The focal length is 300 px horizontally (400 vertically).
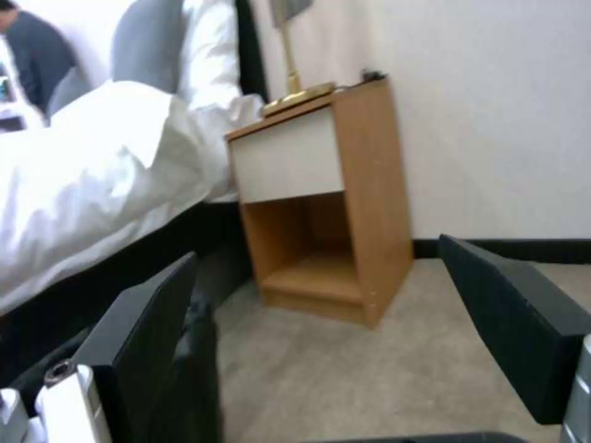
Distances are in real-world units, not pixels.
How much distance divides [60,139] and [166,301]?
2.412 feet

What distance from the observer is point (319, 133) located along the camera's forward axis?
68.8cm

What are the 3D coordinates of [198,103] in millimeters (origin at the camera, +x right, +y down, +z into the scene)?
(-326, -293, 1026)

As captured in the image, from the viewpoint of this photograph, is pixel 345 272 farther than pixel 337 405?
Yes

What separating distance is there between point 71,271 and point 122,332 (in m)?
0.70

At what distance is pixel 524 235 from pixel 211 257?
936mm

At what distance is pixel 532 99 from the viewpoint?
695 millimetres

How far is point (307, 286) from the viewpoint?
882 mm

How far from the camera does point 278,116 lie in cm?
74.7

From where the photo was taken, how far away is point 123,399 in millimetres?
77

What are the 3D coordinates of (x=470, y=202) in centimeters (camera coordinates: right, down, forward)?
(48.3, -3.5, 83.3)

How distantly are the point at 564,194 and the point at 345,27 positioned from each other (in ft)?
2.16

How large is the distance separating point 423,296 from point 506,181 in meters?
0.30

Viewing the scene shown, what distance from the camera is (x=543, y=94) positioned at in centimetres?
68.0

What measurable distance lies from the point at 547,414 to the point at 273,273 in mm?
949

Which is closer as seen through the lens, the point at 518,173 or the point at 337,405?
the point at 337,405

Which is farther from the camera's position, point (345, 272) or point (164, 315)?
point (345, 272)

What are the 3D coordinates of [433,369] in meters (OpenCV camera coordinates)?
(0.270, 0.221, 0.593)

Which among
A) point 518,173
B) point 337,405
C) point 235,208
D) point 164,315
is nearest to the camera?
point 164,315

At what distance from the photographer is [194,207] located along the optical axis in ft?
2.91

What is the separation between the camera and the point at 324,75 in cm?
101.7

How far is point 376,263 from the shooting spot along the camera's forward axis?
0.77 metres

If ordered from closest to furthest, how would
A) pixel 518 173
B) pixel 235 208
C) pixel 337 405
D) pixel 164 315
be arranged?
1. pixel 164 315
2. pixel 337 405
3. pixel 518 173
4. pixel 235 208
